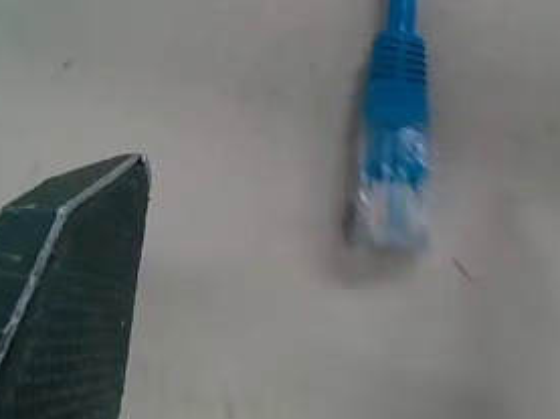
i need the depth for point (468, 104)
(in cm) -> About 13.5 cm.
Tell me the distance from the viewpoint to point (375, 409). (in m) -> Around 0.110 m.
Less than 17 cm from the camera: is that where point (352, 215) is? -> yes
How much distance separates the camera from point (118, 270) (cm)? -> 9.0 cm from the camera.
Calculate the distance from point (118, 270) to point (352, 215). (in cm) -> Estimated: 4.5 cm.
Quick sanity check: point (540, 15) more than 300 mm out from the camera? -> no
